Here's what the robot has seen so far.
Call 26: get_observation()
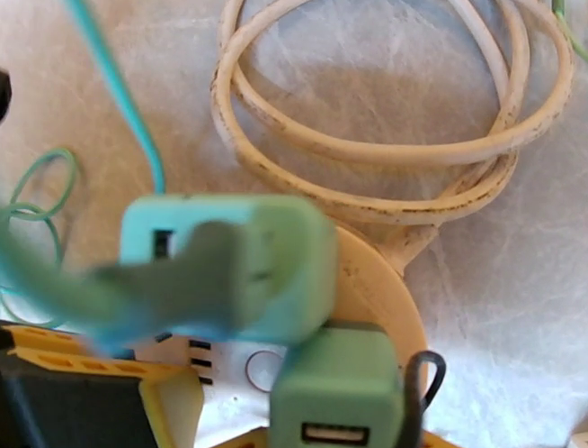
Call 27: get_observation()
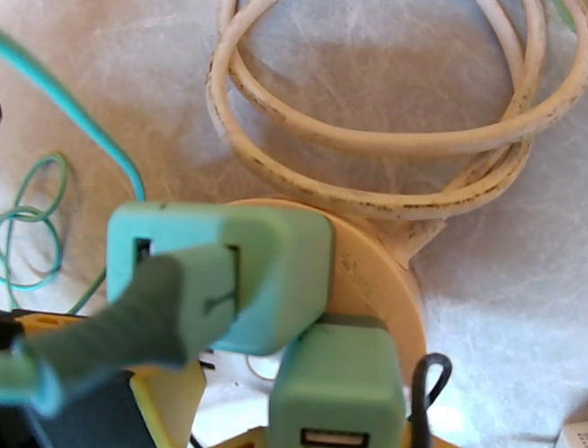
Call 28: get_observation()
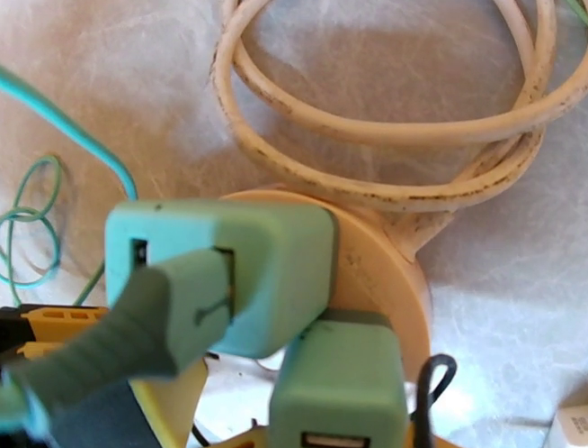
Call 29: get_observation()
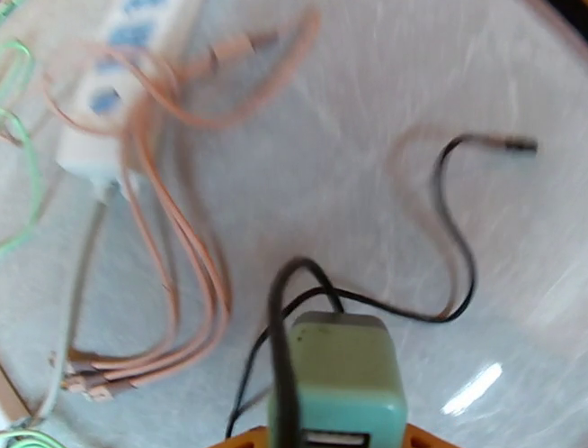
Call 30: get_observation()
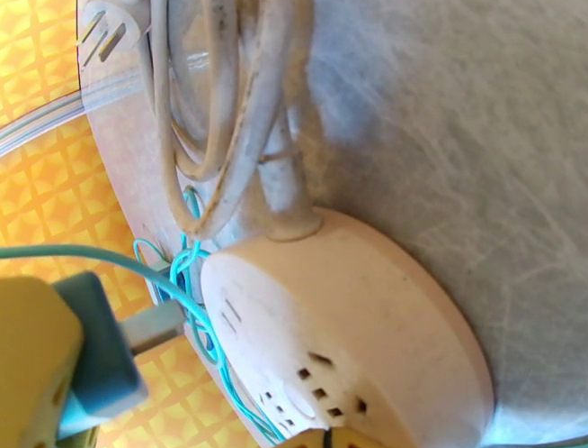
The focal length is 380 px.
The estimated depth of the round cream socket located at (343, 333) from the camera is seven centimetres.
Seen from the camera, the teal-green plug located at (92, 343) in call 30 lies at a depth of six centimetres.
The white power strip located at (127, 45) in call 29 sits seventeen centimetres from the camera.
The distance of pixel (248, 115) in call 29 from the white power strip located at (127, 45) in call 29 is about eight centimetres.
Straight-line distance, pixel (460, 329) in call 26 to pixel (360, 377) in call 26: eight centimetres.
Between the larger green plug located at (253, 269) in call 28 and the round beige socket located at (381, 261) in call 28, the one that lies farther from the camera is the round beige socket.
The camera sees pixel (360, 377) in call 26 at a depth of six centimetres.
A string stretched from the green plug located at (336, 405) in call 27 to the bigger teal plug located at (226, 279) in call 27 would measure three centimetres.
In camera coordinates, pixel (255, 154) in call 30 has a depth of eight centimetres.
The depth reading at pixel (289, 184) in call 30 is eight centimetres.
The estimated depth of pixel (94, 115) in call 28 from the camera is sixteen centimetres.
